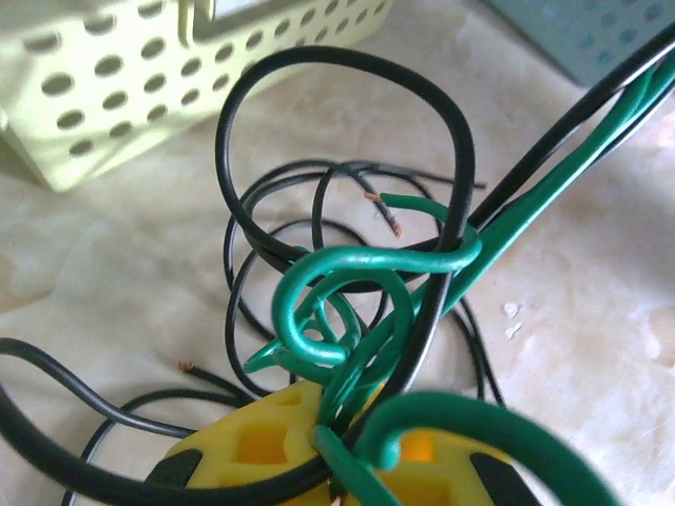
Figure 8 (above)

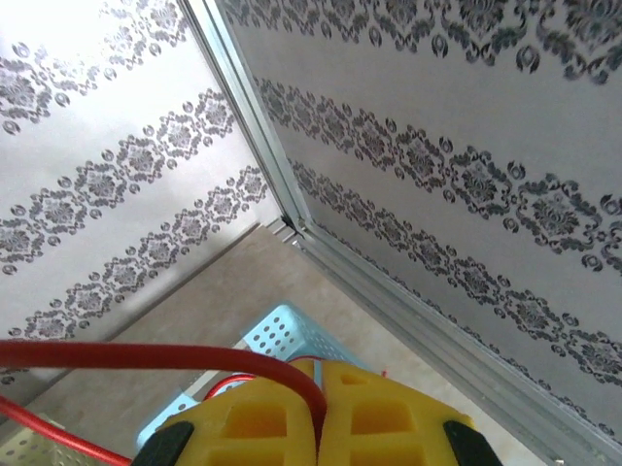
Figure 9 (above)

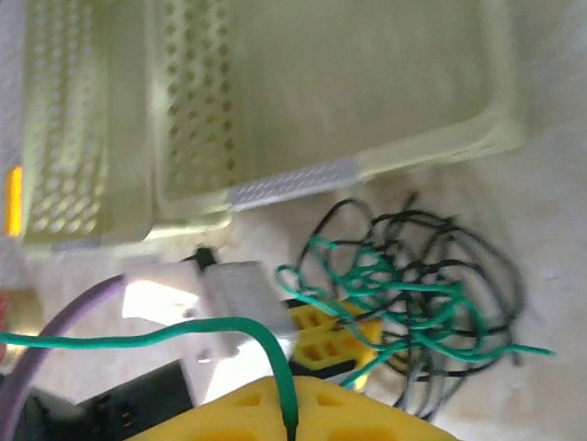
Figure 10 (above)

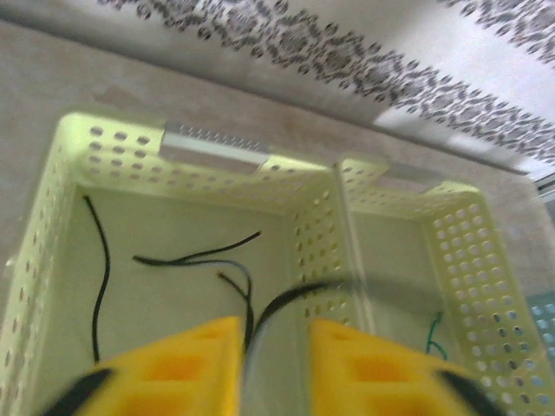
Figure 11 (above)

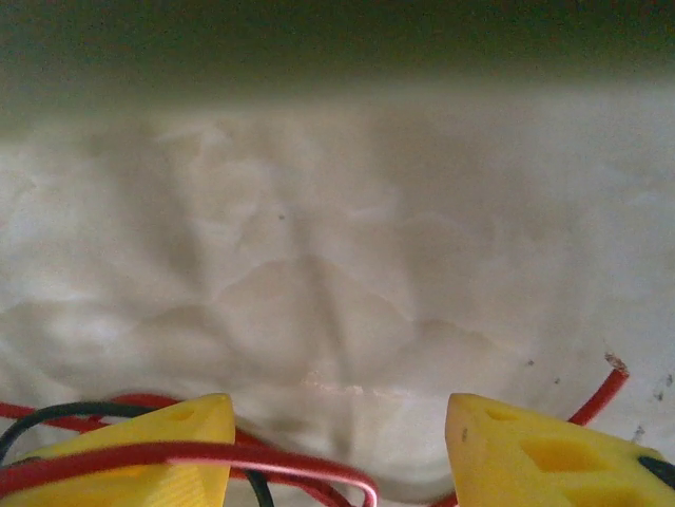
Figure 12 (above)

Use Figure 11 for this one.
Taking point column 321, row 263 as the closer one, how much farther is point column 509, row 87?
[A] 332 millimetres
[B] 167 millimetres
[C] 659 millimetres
[B] 167 millimetres
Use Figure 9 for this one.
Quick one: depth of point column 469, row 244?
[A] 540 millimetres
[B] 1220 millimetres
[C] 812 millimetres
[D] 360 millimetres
[D] 360 millimetres
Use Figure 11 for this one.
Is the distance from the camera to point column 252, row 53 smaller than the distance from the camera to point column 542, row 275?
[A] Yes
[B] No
[A] Yes
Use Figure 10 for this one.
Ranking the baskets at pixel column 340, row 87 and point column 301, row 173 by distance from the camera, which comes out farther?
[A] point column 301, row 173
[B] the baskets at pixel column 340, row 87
[B] the baskets at pixel column 340, row 87
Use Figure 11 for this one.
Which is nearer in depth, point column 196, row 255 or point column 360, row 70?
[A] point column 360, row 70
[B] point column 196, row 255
[B] point column 196, row 255
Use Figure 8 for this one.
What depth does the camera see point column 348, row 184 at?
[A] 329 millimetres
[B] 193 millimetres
[B] 193 millimetres
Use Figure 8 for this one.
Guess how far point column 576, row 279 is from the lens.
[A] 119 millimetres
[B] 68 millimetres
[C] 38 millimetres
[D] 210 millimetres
[D] 210 millimetres
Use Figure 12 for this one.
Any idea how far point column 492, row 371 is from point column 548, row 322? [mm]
17 millimetres.
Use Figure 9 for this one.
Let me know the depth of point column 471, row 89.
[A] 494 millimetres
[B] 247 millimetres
[B] 247 millimetres
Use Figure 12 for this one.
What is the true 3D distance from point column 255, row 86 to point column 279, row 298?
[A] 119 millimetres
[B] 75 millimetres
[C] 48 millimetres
[C] 48 millimetres
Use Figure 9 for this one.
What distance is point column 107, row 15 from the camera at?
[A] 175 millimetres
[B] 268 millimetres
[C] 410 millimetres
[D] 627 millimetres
[C] 410 millimetres
